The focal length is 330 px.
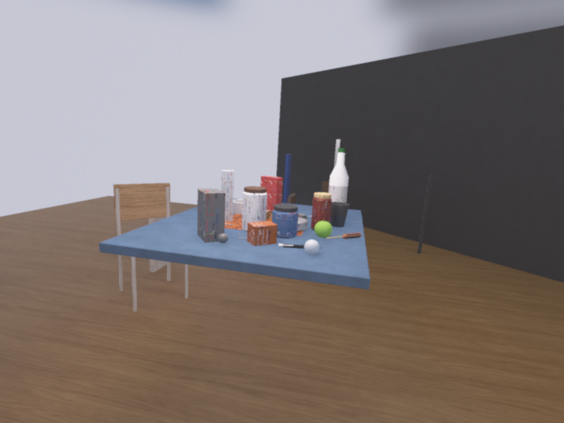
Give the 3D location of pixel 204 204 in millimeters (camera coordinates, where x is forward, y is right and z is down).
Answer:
(958, -227, -20)

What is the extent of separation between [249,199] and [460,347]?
73.04 inches

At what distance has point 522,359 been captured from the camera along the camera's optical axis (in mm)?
2007

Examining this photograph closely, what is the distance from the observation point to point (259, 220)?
111.3 centimetres

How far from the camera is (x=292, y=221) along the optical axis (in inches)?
41.78

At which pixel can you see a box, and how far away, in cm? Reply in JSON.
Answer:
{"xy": [211, 213], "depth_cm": 97.0}

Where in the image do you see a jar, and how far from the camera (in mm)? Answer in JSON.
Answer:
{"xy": [285, 220], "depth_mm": 1054}

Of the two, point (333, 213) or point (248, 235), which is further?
point (333, 213)

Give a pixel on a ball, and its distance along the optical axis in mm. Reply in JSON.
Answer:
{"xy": [311, 247], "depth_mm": 906}

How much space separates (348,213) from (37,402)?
5.479ft

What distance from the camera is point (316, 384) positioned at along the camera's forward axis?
169.7 cm

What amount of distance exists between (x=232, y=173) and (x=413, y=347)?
1.66 meters

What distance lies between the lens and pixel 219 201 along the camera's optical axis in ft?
3.20

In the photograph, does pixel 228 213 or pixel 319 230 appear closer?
pixel 319 230

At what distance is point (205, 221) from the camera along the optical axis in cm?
96.7

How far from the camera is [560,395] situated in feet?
5.64

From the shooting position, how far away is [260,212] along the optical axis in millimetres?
1108

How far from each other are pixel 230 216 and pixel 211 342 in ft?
3.64

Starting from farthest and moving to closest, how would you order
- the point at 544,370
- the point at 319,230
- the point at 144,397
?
the point at 544,370
the point at 144,397
the point at 319,230

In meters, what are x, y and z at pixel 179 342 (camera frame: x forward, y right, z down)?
(1.983, -0.624, 0.795)
